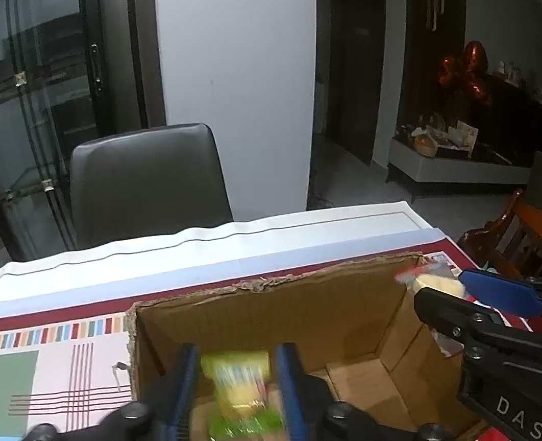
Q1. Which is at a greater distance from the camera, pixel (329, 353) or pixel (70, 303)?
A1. pixel (70, 303)

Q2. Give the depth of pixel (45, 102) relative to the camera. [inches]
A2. 38.4

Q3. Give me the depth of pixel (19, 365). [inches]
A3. 10.6

